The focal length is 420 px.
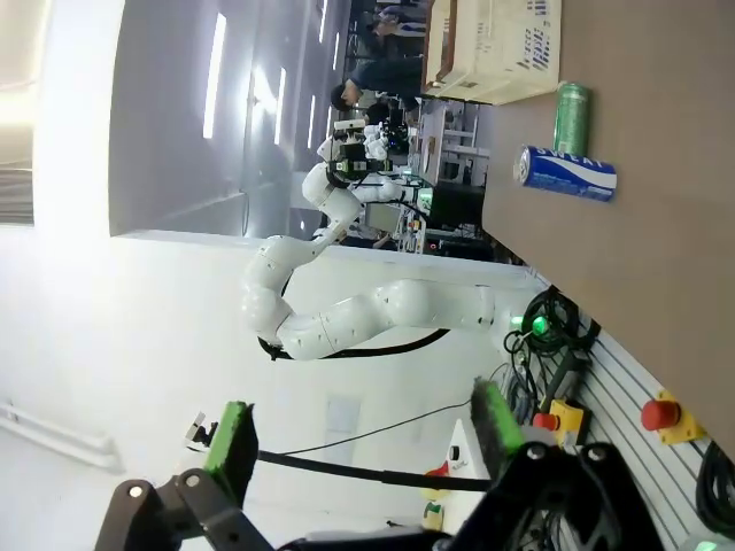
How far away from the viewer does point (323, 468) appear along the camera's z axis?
63.1 centimetres

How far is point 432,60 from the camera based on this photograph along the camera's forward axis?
93.2 centimetres

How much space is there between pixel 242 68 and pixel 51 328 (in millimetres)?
2592

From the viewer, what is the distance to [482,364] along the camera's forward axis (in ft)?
6.844

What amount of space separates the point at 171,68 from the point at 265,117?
181.1cm

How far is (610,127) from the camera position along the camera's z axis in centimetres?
46.6

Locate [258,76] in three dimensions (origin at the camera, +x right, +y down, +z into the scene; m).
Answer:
(-1.021, -1.950, 3.449)

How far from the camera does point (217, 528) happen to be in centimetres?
8.8

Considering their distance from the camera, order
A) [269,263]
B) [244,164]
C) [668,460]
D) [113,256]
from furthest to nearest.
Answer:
[244,164]
[113,256]
[269,263]
[668,460]

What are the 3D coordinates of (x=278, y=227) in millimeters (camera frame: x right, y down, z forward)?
(-1106, -688, 5013)

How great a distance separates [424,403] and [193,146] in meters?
2.286

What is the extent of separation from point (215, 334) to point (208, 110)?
5.777ft

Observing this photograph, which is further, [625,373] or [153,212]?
[153,212]

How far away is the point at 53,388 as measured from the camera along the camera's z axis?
2.133 metres

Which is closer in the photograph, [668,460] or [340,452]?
[668,460]

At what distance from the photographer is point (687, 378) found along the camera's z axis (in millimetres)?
303

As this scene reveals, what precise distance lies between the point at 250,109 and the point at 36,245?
7.663 feet

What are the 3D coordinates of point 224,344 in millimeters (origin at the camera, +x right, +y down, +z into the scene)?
(-735, 319, 2016)

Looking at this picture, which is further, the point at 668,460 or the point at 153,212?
the point at 153,212

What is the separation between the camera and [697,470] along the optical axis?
35.8cm

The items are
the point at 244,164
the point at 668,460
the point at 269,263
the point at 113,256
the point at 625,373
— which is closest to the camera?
the point at 668,460

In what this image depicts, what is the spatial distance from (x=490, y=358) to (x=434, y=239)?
146.5 cm

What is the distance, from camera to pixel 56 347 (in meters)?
2.036
